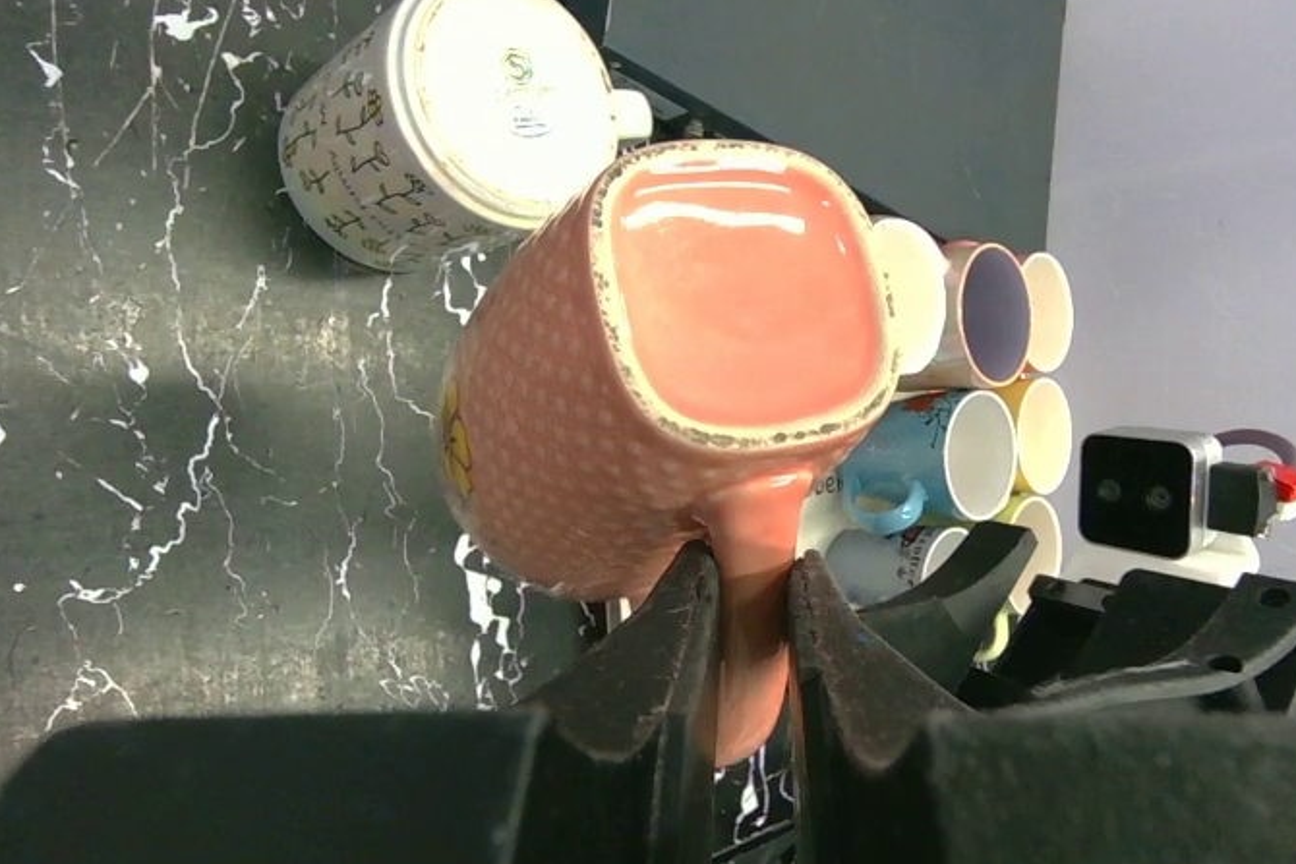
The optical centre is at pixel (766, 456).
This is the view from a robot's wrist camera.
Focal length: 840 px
What is the camera-relative position of the blue mug, in cm, with the axes x right, y down, z forward?
Answer:
(9.9, 0.1, 49.6)
The camera defines the axes x right, y down, z forward. What's the position of the handle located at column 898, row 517 relative to it in cm?
Answer:
(7.7, 3.5, 49.1)
